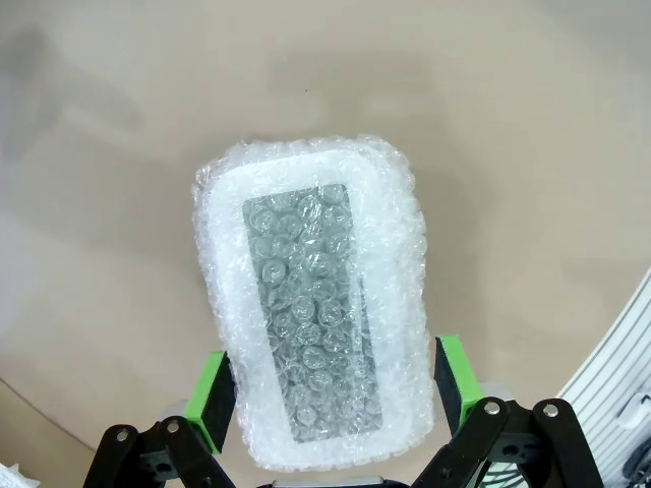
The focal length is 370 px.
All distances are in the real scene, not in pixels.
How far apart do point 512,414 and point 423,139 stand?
13.5cm

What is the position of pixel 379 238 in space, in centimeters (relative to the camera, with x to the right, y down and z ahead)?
(1.9, -0.4, 13.6)

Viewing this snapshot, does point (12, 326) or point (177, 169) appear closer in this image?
point (177, 169)

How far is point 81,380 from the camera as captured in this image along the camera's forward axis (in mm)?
240

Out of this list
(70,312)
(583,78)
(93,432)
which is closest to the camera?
(583,78)

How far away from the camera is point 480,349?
215mm

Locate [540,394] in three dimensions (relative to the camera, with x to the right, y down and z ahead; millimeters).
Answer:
(155, 107, 226)

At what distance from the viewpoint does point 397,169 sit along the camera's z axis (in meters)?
0.136

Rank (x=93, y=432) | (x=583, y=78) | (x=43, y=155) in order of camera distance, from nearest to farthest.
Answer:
(x=583, y=78), (x=43, y=155), (x=93, y=432)

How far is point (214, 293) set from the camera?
14.4cm

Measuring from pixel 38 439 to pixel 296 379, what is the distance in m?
0.302

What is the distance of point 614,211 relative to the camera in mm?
184

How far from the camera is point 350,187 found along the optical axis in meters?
0.135

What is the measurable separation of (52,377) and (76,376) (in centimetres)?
3.6

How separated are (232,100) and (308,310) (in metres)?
0.114

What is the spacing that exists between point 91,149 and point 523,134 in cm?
24.8

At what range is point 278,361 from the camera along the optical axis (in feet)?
0.474

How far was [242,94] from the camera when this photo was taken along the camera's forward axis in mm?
174

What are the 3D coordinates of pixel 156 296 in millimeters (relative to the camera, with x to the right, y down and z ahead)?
(-107, 29, 212)

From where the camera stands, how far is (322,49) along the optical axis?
0.166m

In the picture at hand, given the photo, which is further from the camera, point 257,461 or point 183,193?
point 183,193

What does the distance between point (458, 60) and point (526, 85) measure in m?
0.041
